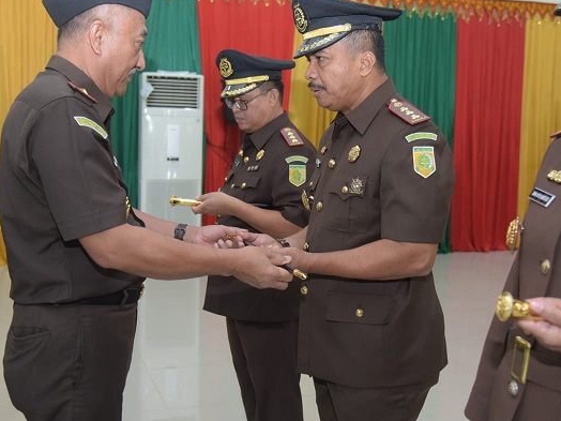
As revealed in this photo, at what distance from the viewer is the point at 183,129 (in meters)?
6.79

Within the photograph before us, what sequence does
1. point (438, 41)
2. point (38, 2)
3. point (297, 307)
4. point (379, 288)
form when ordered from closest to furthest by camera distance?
point (379, 288)
point (297, 307)
point (38, 2)
point (438, 41)

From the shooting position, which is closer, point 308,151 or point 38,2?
point 308,151

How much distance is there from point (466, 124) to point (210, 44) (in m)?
3.27

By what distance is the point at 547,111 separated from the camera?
341 inches

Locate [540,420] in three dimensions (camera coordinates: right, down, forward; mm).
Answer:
(461, 373, 1233)

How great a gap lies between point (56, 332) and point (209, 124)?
5780 millimetres

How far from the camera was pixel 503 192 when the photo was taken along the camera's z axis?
8563 mm

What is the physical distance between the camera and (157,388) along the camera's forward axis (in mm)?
3650

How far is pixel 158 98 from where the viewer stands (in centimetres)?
676

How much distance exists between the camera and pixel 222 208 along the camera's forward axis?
265 cm

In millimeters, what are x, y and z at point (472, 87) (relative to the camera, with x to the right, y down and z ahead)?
(2310, -1482, 8295)

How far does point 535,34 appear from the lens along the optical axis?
8429 millimetres

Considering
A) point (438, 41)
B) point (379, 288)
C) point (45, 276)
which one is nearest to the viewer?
point (45, 276)

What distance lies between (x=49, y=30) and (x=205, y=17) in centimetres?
156

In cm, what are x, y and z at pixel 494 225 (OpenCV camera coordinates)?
(264, 18, 855)

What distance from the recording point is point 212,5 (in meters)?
7.13

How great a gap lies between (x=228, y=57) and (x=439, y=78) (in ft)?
18.4

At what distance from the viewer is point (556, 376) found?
1.21m

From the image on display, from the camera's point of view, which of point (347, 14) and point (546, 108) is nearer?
point (347, 14)

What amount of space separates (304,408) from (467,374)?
111 cm

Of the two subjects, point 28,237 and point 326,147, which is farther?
point 326,147

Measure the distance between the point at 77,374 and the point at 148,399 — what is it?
1992 mm
